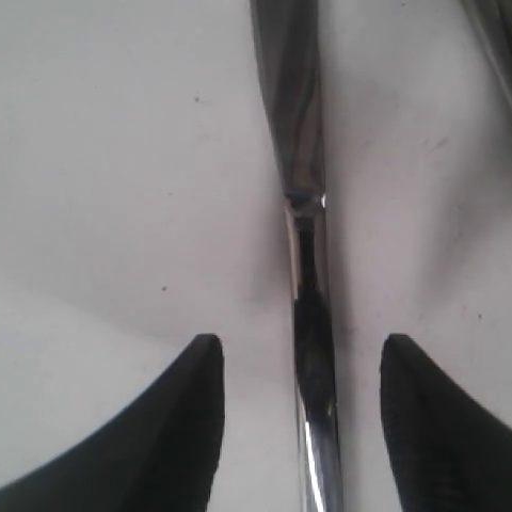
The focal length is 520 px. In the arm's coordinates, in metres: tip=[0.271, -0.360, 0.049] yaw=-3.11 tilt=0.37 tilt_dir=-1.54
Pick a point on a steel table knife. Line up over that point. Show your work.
Steel table knife: at (284, 24)
Where the gripper would land: (302, 356)
Error right in the picture ≈ -0.004 m
Error up in the picture ≈ 0.085 m
Picture right, in the arm's axes = (cos(yaw), sin(yaw)) = (cos(-3.11), sin(-3.11)) = (-1.000, -0.032)
Picture up, in the arm's axes = (-sin(yaw), cos(yaw)) = (0.032, -1.000)
Move = error right × picture right + error up × picture up = -0.004 × (-1.000, -0.032) + 0.085 × (0.032, -1.000) = (0.007, -0.085) m
Goal = tip + move = (0.271, -0.360) + (0.007, -0.085) = (0.278, -0.445) m
Length of the move = √(0.007² + (-0.085)²) = 0.085 m
Lined up before the move (within 0.02 m)? 0.085 ≥ 0.02, so no
